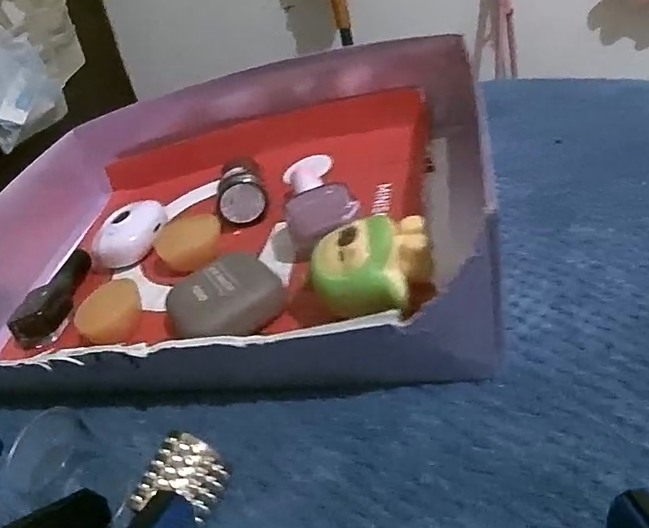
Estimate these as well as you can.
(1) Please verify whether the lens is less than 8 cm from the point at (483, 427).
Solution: no
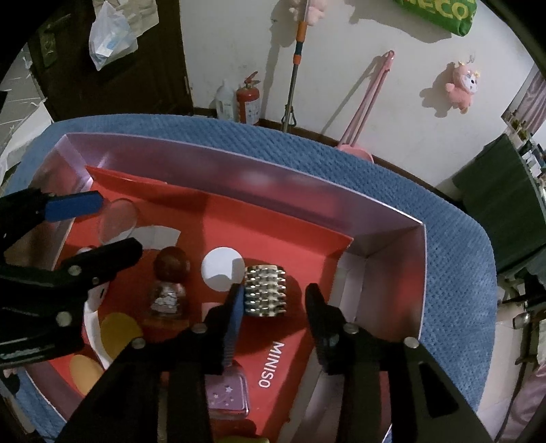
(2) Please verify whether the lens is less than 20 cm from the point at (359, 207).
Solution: yes
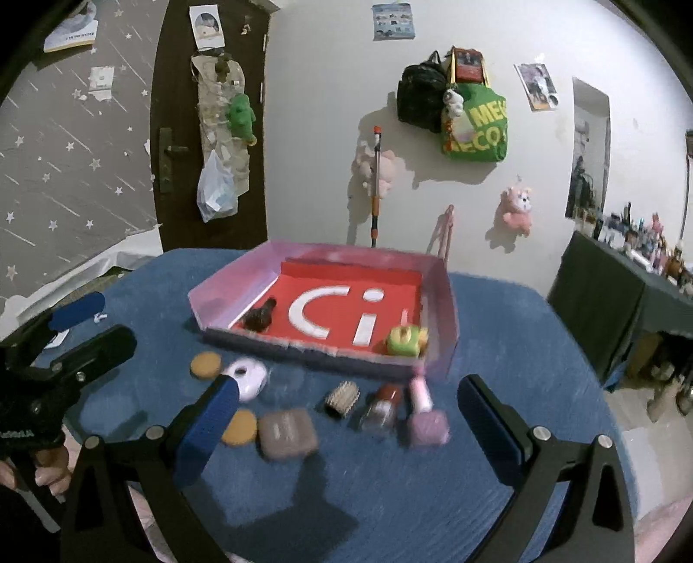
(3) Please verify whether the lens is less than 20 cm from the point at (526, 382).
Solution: no
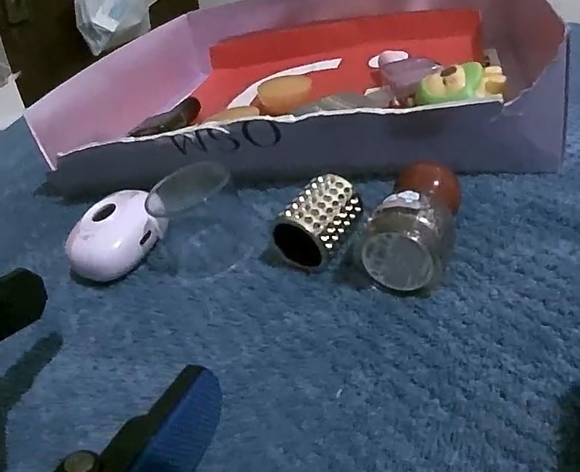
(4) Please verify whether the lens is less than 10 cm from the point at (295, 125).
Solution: no
